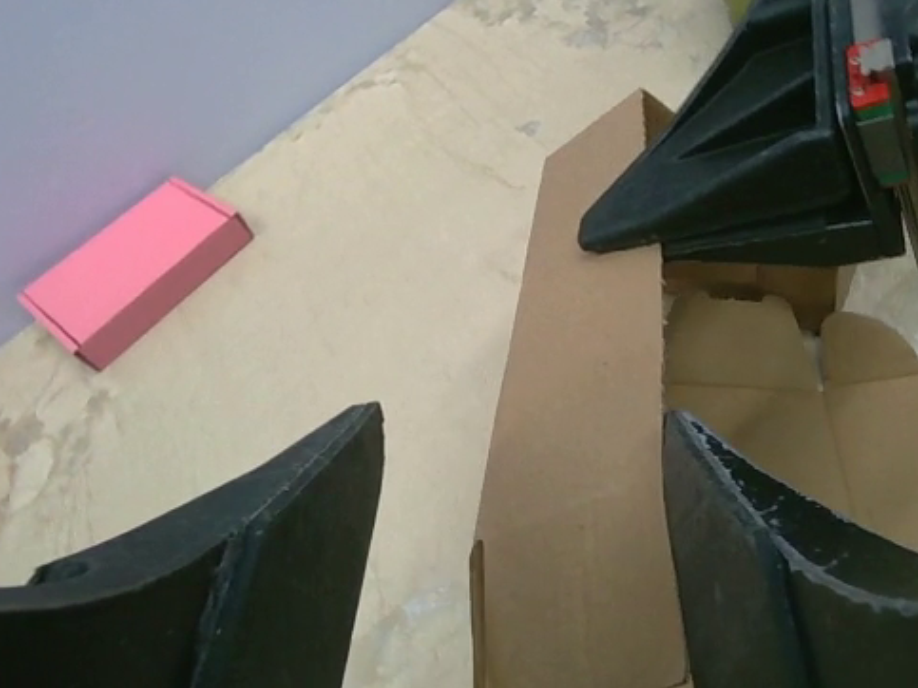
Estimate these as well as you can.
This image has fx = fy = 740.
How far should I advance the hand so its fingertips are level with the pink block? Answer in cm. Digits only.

25.6

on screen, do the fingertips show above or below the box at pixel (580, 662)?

above

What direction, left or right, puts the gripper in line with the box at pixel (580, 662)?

right

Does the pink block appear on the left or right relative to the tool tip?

left

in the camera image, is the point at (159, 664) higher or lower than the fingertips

lower

